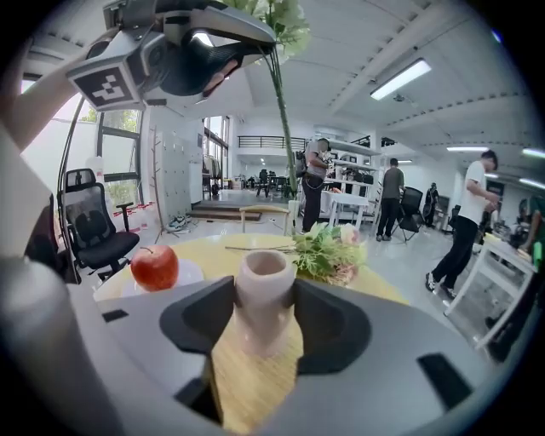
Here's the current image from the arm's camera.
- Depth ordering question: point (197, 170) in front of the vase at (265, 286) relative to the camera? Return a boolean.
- False
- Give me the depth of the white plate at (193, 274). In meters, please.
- 0.210 meters
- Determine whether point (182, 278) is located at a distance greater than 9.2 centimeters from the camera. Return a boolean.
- True
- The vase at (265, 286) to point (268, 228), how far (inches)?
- 90.3 inches
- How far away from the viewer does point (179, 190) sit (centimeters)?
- 245.4 centimeters
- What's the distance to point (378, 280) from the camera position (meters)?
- 0.217 meters
